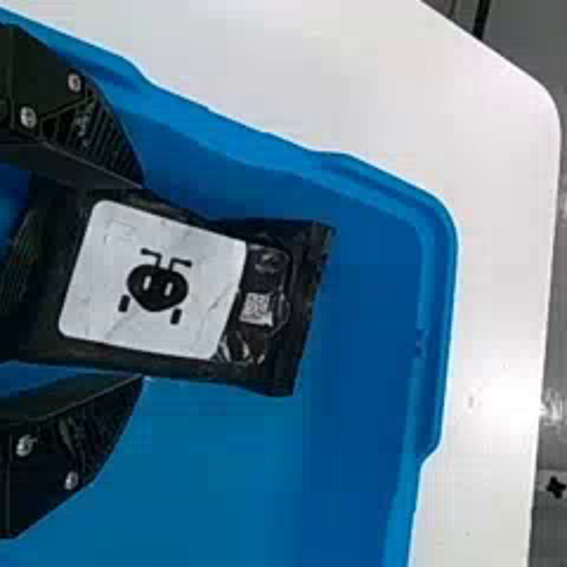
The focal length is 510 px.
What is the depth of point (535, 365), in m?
0.399
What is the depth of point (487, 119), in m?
0.391
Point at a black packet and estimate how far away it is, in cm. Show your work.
Location: (147, 289)
Edges: (1, 268), (313, 305)
Size in the image = sqrt((313 - 1)^2 + (305 - 268)^2) = 314 px
True size: about 13.7 cm
Depth = focal length * true size / size in the image = 510 * 13.7 / 314 = 22.3 cm
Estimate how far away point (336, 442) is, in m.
0.265
